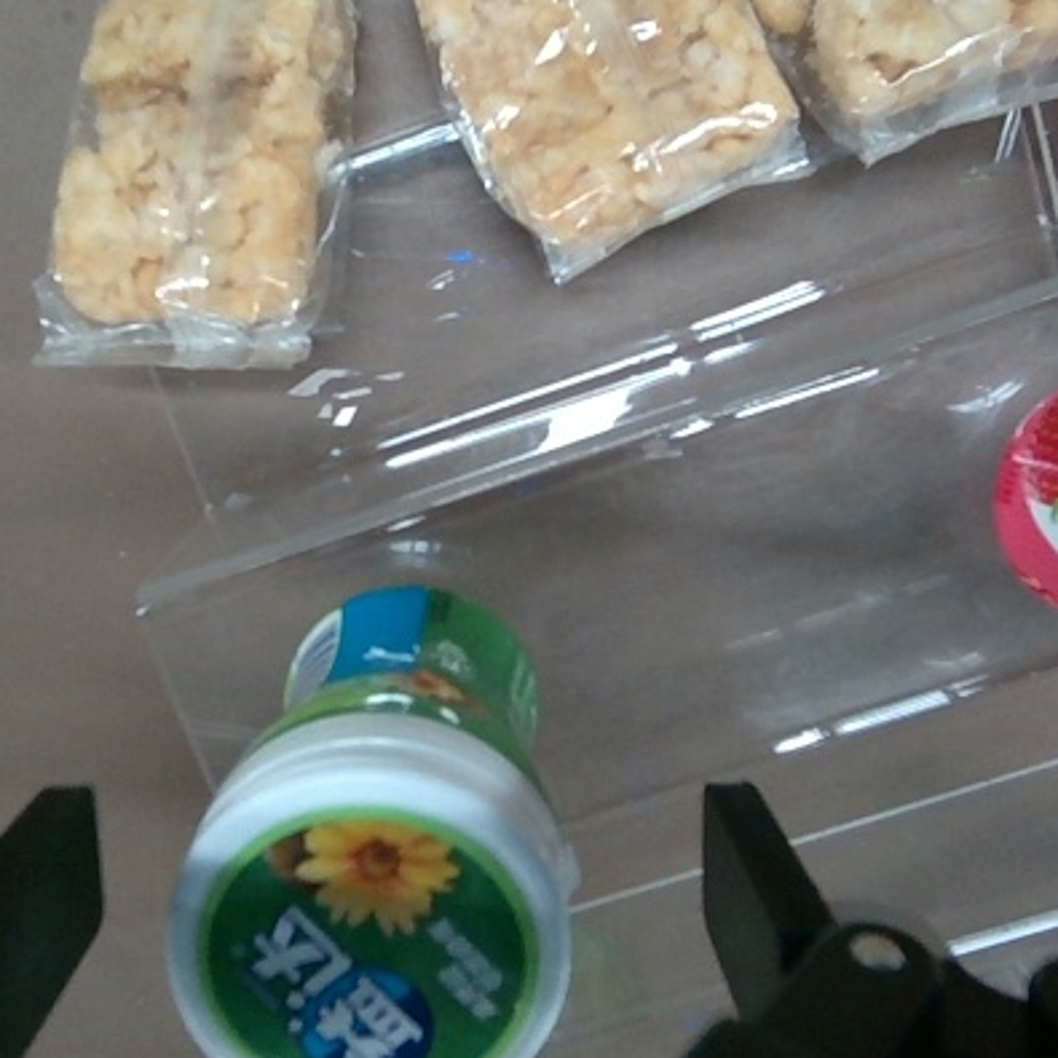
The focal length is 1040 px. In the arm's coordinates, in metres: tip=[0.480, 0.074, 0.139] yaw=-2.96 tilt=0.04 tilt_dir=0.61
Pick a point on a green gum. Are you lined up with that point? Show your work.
Green gum: pixel (379, 879)
Where the gripper would land: (410, 795)
Gap right in the image ≈ -0.002 m
Gap up in the image ≈ -0.001 m
Image right, in the arm's axes = (cos(yaw), sin(yaw)) = (cos(-2.96), sin(-2.96)) = (-0.984, -0.181)
Image up, in the arm's axes = (-sin(yaw), cos(yaw)) = (0.181, -0.984)
Move = gap right * image right + gap up * image up = -0.002 * (-0.984, -0.181) + (-0.001) * (0.181, -0.984) = (0.002, 0.001) m
Target = tip + move = (0.480, 0.074) + (0.002, 0.001) = (0.482, 0.075) m
Distance to move = sqrt(0.002^2 + 0.001^2) = 0.002 m
Lined up (within 0.02 m)? 0.002 < 0.02, so yes
